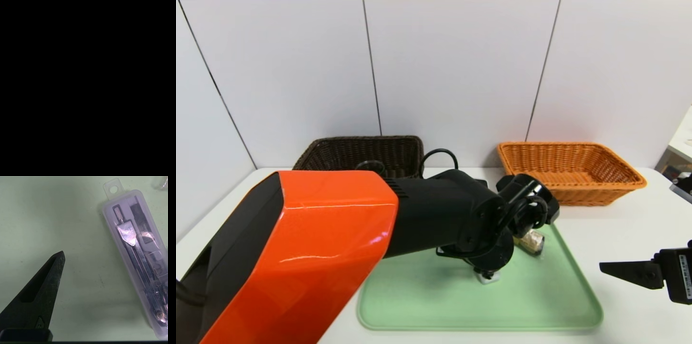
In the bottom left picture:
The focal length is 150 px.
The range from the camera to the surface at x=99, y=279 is 14.1 cm.
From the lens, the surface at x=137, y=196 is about 11.8 cm away.
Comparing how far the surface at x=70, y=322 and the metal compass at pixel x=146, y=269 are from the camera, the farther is the surface at x=70, y=322.
